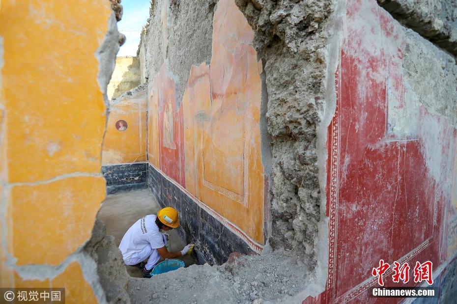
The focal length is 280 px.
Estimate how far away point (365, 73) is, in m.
1.64
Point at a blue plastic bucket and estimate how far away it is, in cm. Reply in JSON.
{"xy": [167, 266], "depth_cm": 274.2}
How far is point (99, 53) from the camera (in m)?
1.19
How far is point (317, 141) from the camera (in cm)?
156.2
